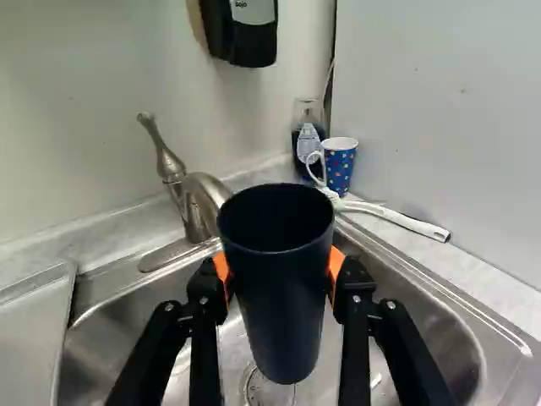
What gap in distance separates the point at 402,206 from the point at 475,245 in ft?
0.467

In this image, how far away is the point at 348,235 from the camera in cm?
44.2

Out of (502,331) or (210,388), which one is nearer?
(210,388)

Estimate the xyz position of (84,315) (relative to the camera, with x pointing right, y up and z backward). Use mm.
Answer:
(-332, -180, -336)

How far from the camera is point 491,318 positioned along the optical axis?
0.279 meters

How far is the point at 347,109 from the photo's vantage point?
0.492 meters

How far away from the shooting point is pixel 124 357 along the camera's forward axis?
38.8 cm

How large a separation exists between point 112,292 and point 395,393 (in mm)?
563

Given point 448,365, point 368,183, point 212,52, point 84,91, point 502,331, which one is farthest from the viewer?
point 368,183

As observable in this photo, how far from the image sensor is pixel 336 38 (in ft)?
1.473

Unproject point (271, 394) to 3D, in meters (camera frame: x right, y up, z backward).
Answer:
(-0.014, -0.369, -0.400)

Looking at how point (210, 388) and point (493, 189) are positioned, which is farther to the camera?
point (493, 189)

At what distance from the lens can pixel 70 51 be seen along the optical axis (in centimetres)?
29.3

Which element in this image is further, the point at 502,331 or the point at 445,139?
the point at 445,139

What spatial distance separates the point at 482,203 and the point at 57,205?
760mm

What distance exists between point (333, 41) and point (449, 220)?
493 mm

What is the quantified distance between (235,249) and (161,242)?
1.392 ft

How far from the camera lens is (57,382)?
236 mm

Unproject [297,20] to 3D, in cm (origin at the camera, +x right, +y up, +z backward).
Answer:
(4.3, 42.3, -44.3)

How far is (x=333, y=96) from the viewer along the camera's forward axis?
0.513 metres

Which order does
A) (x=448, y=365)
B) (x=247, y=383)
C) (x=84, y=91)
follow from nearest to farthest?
1. (x=448, y=365)
2. (x=84, y=91)
3. (x=247, y=383)

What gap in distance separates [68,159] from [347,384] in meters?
0.512

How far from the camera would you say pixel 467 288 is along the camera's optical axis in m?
0.319
